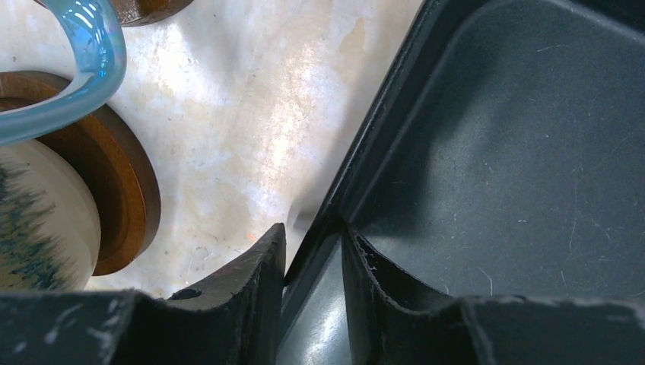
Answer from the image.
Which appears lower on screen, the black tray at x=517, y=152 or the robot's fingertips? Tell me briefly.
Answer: In the image, the robot's fingertips appear lower than the black tray at x=517, y=152.
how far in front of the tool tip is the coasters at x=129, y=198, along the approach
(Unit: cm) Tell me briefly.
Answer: 1.6 cm more.
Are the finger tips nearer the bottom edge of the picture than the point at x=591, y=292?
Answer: No.
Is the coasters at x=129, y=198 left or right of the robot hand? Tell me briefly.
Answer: Pretty sure it's left.
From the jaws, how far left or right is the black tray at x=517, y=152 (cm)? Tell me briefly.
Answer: Maybe 7.4 cm to the right.
